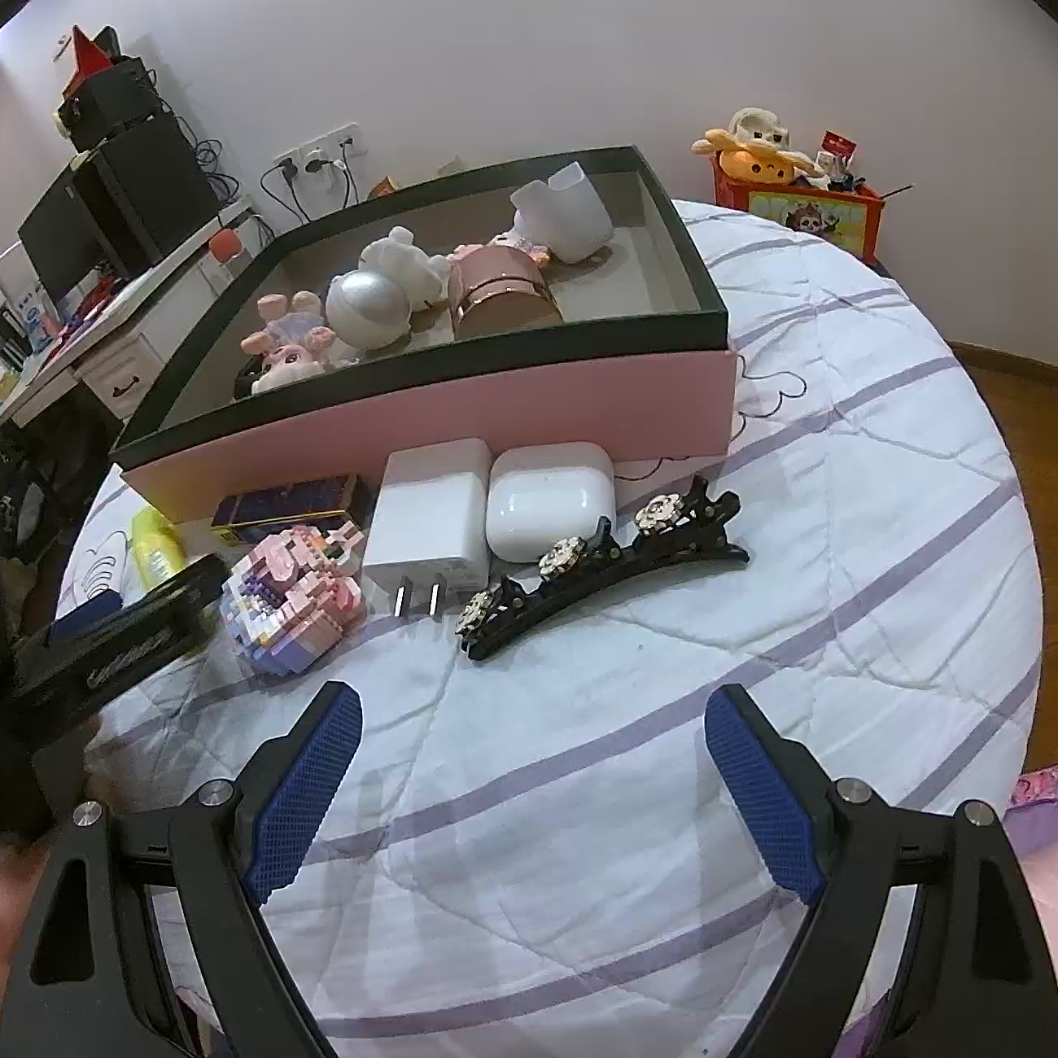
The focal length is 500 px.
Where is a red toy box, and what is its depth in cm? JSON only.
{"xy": [799, 203], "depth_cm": 66.5}
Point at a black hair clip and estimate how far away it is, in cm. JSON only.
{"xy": [605, 561], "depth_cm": 14.2}
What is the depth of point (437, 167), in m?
0.895
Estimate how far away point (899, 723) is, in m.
0.109
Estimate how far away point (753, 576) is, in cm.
14.4
